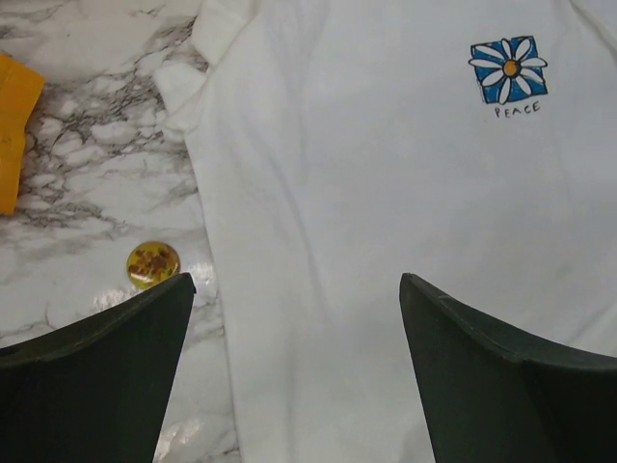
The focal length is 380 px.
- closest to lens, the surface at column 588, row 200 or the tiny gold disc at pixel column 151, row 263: the tiny gold disc at pixel column 151, row 263
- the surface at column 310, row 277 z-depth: 34.2 cm
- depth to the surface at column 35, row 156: 33.7 cm
